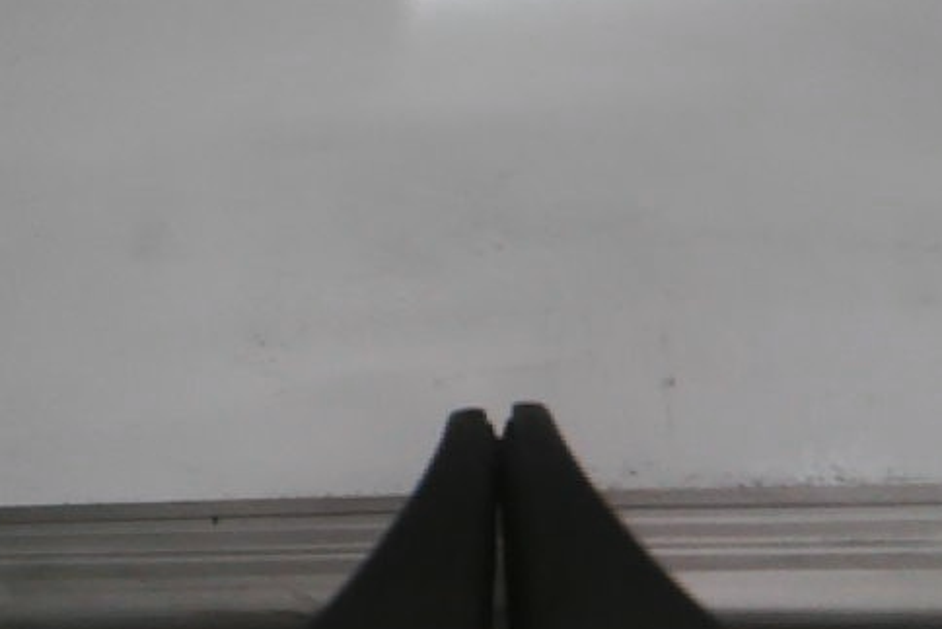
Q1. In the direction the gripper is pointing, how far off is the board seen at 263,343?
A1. 0.065 m.

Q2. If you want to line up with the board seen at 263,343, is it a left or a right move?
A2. I'd say left.

